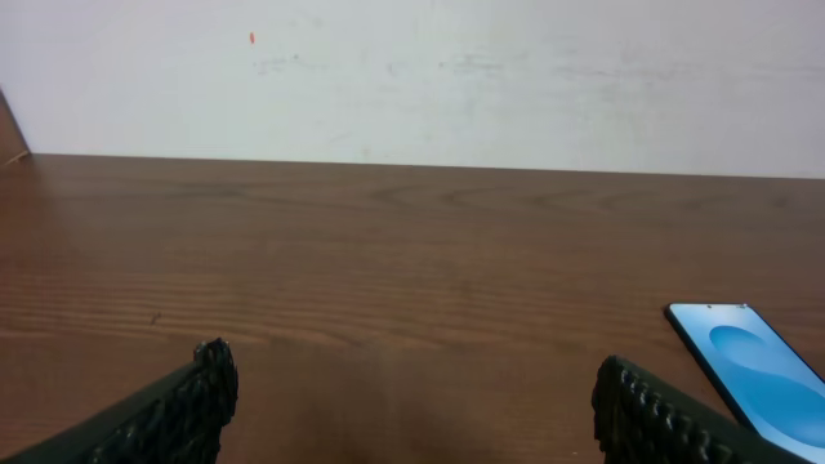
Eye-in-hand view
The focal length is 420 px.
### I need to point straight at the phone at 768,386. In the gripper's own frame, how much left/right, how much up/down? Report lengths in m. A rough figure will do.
right by 0.25 m and down by 0.15 m

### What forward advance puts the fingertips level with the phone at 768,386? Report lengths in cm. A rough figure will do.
14 cm

